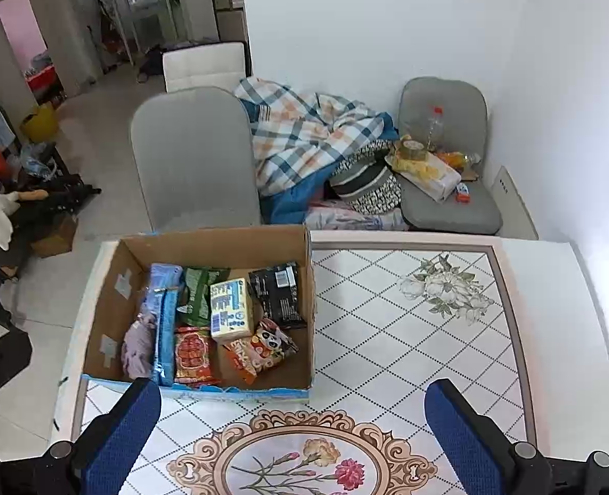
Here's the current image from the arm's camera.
The range offset of the point at 147,39 beyond the flower medallion at 301,472 is 289.2 centimeters.
